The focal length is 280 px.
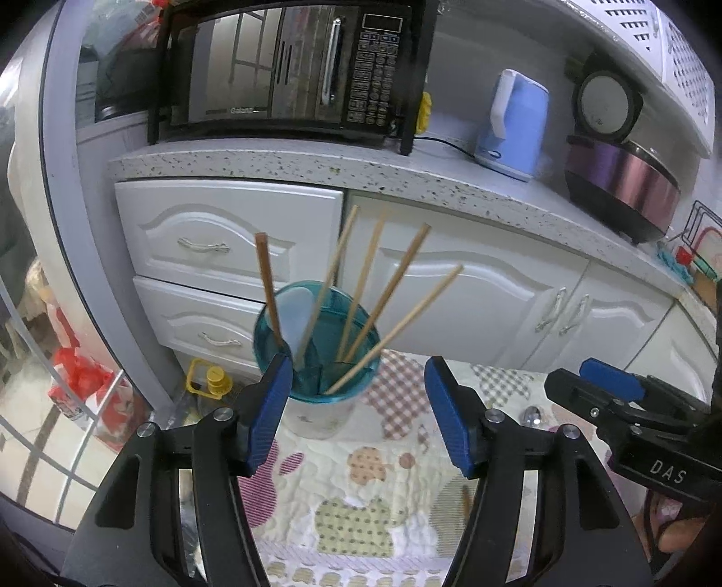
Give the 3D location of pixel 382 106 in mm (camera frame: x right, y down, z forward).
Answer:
(39, -289, 354)

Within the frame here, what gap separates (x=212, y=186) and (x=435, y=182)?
0.31 metres

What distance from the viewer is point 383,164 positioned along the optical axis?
0.32 meters

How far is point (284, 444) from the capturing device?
279mm

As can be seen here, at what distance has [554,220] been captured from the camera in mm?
320

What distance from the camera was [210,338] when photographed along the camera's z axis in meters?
0.53

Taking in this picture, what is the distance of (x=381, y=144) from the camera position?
463mm

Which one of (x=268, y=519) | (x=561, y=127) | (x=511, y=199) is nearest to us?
(x=268, y=519)

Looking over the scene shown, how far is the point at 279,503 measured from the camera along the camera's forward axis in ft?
0.73

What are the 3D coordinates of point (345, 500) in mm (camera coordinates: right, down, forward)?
(-12, 216, 236)

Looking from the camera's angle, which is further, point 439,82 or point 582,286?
point 439,82

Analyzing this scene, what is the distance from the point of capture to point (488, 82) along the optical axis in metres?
0.53

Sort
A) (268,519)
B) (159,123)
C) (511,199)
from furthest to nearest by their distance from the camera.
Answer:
(159,123) → (511,199) → (268,519)

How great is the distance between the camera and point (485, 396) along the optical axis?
36.7 centimetres

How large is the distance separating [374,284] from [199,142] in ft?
1.30

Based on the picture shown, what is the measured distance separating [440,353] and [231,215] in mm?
458

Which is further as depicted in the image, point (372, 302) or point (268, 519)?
point (372, 302)

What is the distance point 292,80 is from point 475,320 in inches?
20.52

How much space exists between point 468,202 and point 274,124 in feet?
1.09

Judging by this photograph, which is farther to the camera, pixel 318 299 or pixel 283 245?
pixel 283 245

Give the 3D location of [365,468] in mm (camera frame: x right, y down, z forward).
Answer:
(10, 195, 270)

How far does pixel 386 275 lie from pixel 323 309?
0.562 ft

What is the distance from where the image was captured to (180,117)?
1.235 ft
